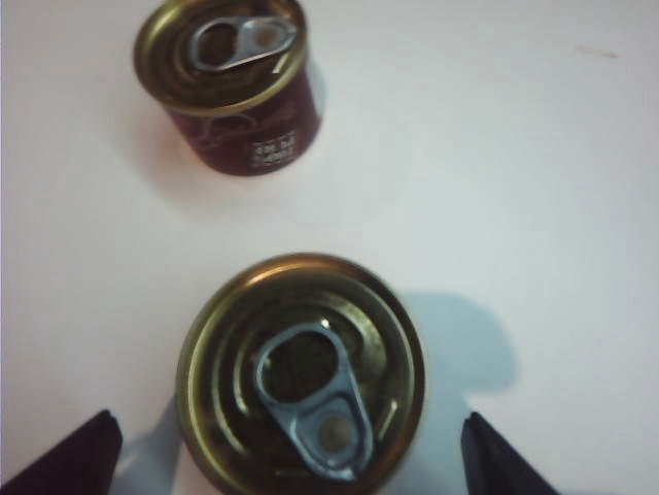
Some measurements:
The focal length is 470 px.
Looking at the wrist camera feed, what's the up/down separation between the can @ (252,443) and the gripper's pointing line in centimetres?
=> Down by 0.5 centimetres
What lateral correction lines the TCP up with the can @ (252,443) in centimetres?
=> Left by 0.8 centimetres
